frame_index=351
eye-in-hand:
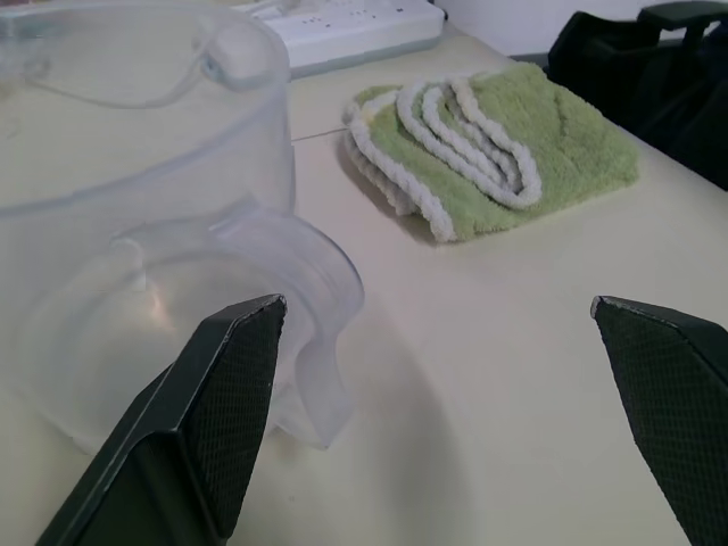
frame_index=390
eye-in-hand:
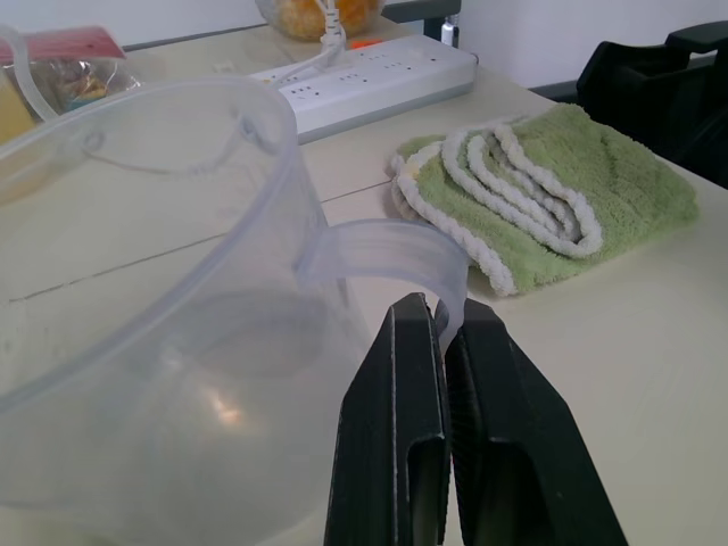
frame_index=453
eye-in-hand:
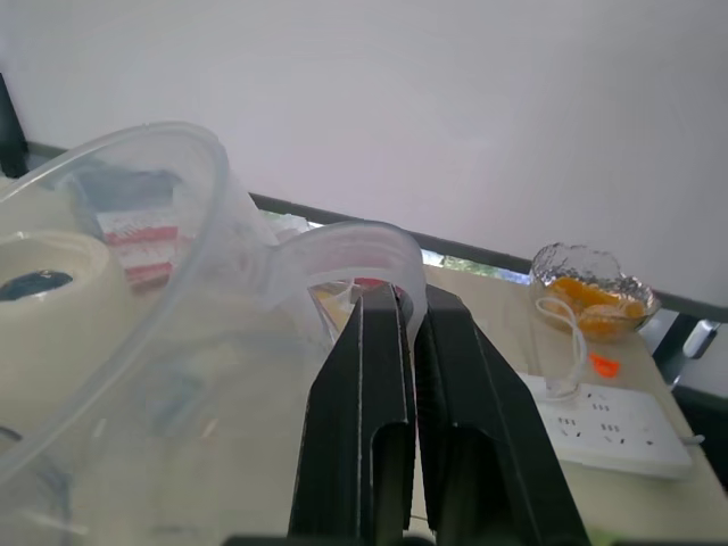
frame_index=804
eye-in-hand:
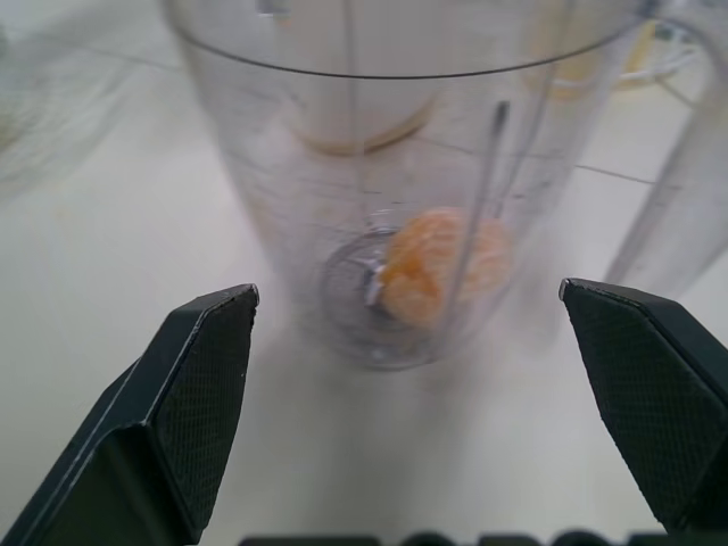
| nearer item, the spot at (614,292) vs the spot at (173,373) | the spot at (173,373) |
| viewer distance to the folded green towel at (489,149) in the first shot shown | 24.5 centimetres |
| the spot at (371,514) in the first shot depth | 13.4 centimetres |
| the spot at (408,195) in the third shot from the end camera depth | 24.9 centimetres |
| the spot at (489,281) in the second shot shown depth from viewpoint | 21.7 centimetres |
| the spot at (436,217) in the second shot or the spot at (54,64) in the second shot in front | the spot at (436,217) in the second shot |
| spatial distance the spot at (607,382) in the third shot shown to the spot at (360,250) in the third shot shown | 50.1 centimetres |
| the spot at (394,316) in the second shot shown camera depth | 7.8 centimetres |
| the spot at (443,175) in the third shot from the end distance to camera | 26.4 centimetres |
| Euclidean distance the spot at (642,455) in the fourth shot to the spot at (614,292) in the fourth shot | 2.9 centimetres |
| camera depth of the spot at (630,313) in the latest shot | 7.7 centimetres |
